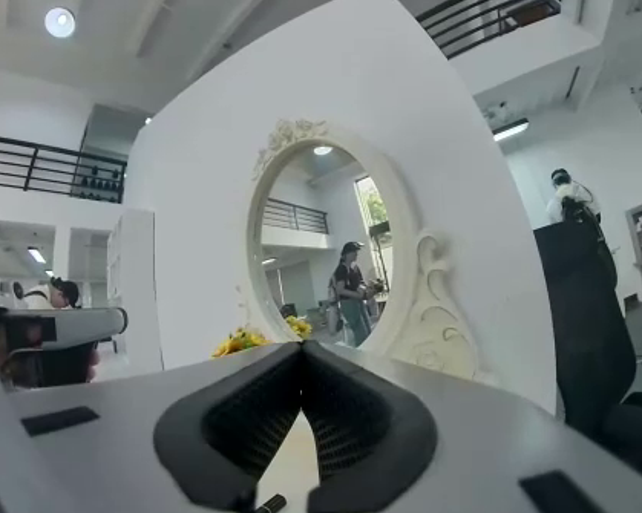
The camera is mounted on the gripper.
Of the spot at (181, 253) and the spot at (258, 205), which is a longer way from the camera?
the spot at (181, 253)
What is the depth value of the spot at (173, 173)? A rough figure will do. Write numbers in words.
one hundred twenty-nine centimetres
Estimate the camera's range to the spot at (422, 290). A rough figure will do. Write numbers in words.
forty-two centimetres
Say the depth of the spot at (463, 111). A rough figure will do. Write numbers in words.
thirty-nine centimetres
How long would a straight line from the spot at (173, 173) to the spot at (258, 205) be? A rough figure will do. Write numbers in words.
one hundred two centimetres
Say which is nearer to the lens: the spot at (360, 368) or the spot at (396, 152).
the spot at (360, 368)
